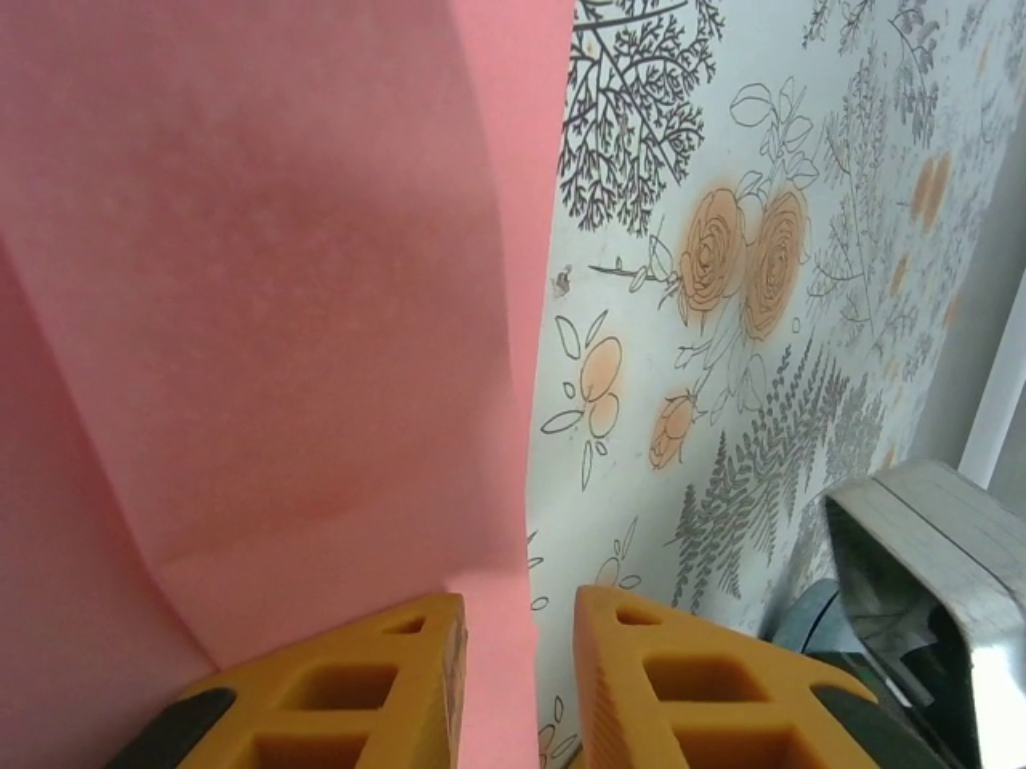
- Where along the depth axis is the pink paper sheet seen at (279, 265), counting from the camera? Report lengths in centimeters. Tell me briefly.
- Looks like 6.0 cm.
